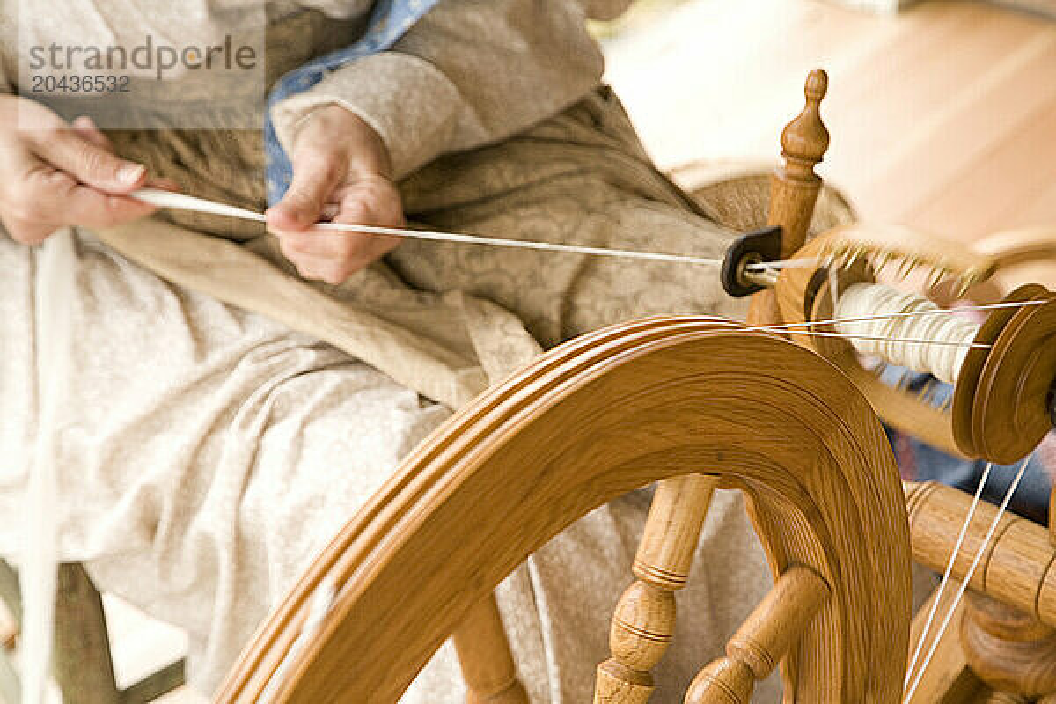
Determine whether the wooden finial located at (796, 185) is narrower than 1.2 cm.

No.

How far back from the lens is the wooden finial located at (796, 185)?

111.3 cm.

